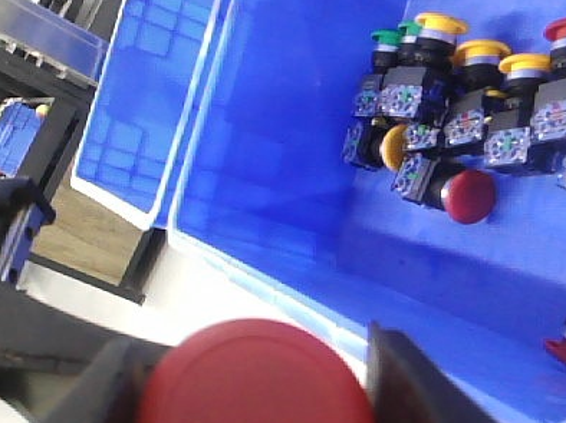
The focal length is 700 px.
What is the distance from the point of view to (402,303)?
0.50 metres

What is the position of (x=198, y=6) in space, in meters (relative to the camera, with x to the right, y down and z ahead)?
(-0.122, -0.298, 1.012)

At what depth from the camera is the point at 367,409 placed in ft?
0.34

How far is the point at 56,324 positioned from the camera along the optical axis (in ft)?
0.52

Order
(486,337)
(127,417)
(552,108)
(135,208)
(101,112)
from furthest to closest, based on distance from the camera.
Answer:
1. (101,112)
2. (135,208)
3. (486,337)
4. (552,108)
5. (127,417)

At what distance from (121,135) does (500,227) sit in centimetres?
67.3

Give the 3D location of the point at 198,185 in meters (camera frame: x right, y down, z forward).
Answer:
(-0.070, -0.022, 0.586)

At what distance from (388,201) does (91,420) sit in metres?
0.52

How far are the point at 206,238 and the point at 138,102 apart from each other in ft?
1.59

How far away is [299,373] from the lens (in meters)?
0.10

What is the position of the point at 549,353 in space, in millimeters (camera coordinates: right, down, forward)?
(146, 78, 398)

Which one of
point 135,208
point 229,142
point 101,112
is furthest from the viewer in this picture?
point 101,112

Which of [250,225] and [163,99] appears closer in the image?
[250,225]

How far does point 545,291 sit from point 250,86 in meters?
0.29

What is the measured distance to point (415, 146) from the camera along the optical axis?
0.53 metres

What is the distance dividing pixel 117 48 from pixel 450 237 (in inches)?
25.39

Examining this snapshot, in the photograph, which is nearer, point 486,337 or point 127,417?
point 127,417

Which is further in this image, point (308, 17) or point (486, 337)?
point (308, 17)

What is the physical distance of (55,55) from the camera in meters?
1.00

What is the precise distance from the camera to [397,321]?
418 millimetres

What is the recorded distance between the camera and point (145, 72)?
3.316 feet

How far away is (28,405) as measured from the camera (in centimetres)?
16.5
